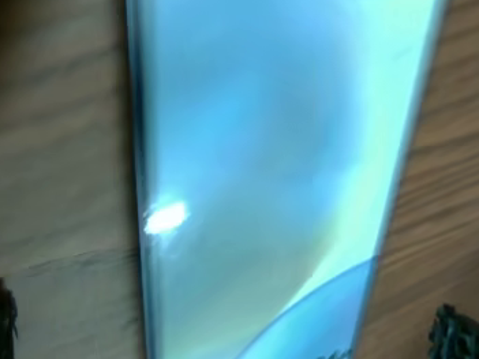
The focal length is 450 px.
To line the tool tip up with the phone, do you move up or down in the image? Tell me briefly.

Head up to aim at the phone.

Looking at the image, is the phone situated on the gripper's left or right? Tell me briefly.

The answer is right.

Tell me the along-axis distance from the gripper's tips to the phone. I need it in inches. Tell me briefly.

Roughly 0.9 inches.

